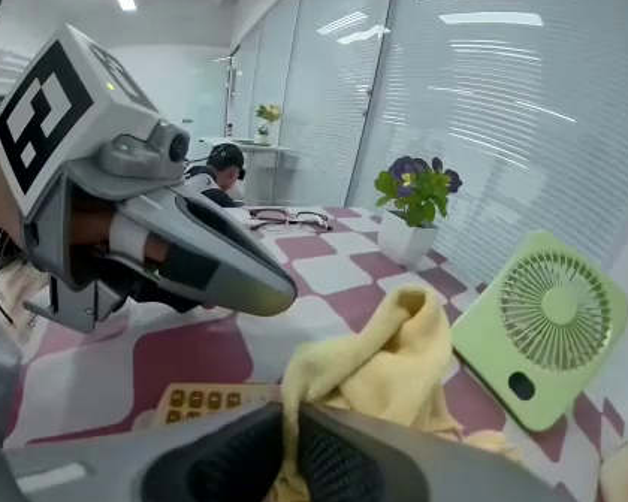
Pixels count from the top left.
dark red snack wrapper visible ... 0
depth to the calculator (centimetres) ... 9.8
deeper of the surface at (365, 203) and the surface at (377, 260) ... surface at (365, 203)
